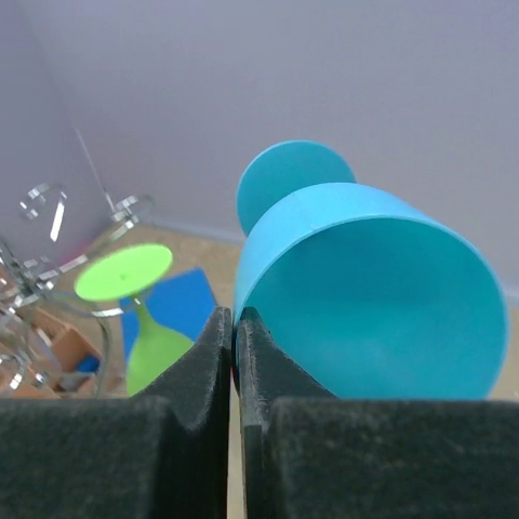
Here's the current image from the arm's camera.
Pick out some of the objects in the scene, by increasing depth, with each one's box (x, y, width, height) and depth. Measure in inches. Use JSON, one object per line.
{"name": "green plastic wine glass", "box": [75, 243, 117, 153], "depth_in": 13.6}
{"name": "blue square object", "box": [120, 268, 96, 91], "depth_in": 31.2}

